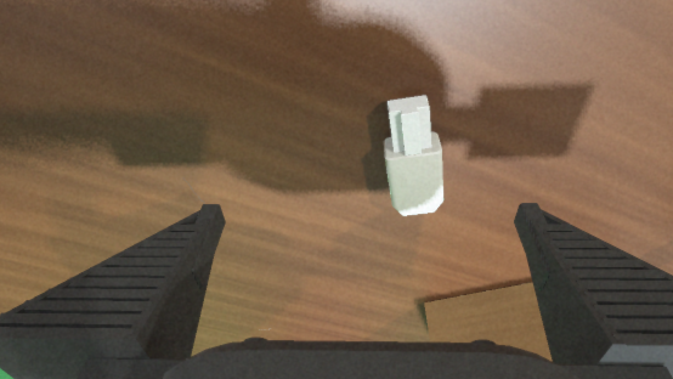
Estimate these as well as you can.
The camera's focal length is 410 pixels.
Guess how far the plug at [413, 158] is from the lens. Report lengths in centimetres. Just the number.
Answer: 12.4
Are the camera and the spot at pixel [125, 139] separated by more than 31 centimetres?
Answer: no
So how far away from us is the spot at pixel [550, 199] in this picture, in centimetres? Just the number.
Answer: 15.0
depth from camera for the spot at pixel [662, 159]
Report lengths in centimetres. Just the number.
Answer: 13.6
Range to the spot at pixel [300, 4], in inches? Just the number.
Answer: 4.2
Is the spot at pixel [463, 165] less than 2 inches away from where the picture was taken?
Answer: no
